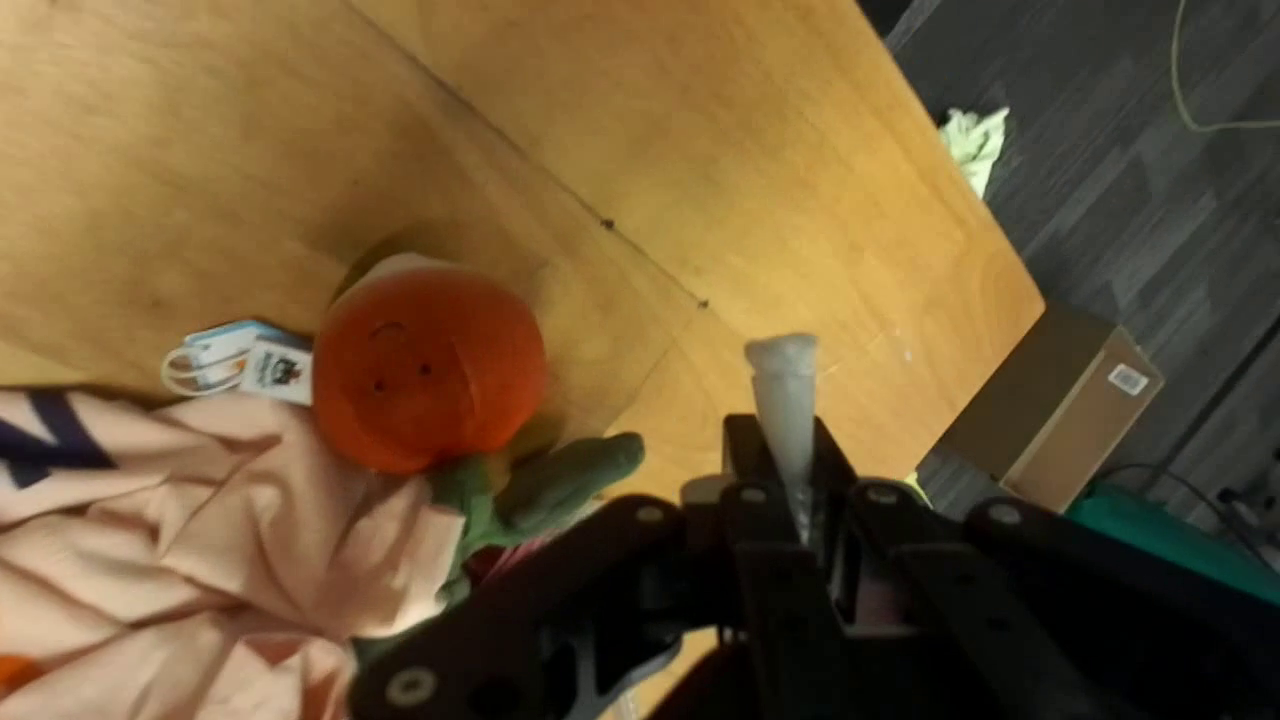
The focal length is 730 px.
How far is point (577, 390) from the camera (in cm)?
34.8
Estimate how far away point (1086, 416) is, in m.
1.658
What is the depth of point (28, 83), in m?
0.216
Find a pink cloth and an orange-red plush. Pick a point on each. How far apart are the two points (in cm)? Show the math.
Pink cloth: pixel (202, 561), depth ~ 23.6 cm
Orange-red plush: pixel (428, 383), depth ~ 23.5 cm
Difference in the image plane ~ 9.3 cm
Depth difference = 23.6 - 23.5 = 0.1 cm
Total distance = sqrt(difference in the image plane**2 + depth difference**2) = sqrt(9.3**2 + 0.1**2) = 9.3 cm
